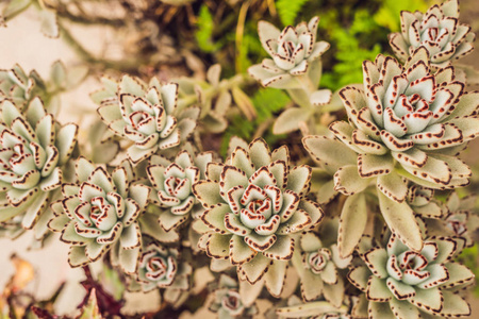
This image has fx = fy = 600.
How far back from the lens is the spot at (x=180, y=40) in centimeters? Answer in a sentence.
The spot at (x=180, y=40) sits about 59.9 cm away.
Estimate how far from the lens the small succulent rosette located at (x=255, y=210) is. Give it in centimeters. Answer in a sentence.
It's about 33.3 cm away.
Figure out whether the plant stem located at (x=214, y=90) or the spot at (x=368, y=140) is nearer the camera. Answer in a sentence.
That would be the spot at (x=368, y=140).
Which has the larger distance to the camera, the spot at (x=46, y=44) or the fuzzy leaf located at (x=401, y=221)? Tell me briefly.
The spot at (x=46, y=44), by depth.
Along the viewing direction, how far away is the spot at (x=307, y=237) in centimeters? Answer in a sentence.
It's roughly 36.8 cm from the lens.
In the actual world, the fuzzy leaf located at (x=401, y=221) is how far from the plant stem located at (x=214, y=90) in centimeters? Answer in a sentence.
I'd say 17.3 cm.
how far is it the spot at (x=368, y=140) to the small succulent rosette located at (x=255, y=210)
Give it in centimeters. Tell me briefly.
About 7.2 cm, straight-line.
